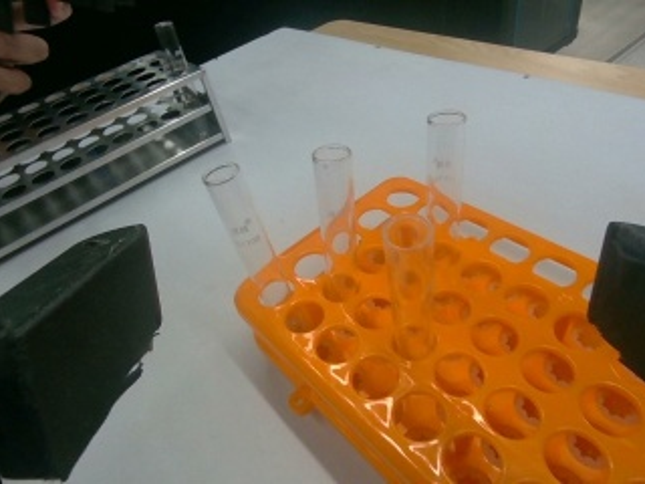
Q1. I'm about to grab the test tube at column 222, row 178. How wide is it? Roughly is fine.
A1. 13 millimeters

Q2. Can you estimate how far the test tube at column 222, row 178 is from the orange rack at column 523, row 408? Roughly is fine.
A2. 139 millimeters

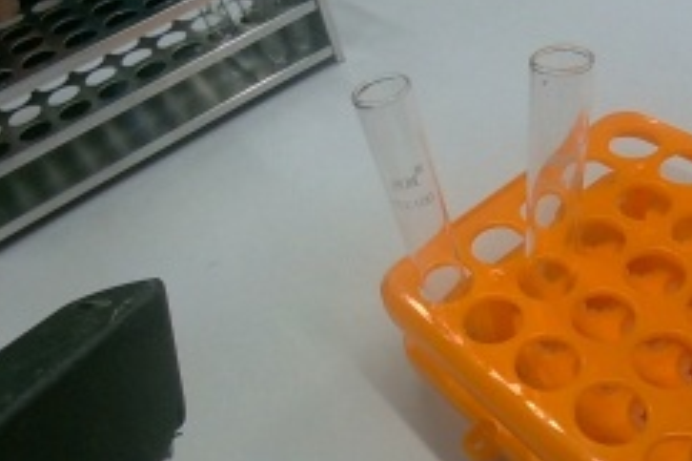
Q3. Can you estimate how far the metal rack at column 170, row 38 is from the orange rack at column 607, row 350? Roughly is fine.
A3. 325 millimeters

